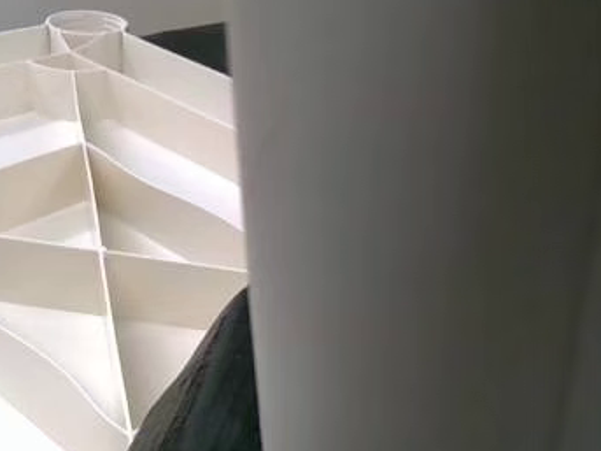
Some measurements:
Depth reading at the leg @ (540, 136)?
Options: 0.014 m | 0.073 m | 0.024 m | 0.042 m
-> 0.042 m
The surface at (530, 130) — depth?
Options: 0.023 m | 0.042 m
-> 0.042 m
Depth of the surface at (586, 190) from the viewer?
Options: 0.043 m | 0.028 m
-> 0.043 m
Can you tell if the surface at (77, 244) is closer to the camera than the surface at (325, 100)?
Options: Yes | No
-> No
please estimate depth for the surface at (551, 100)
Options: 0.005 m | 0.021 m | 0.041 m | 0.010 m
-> 0.041 m
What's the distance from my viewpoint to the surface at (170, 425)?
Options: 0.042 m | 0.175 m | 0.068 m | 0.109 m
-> 0.068 m
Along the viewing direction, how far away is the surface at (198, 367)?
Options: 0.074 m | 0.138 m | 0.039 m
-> 0.074 m
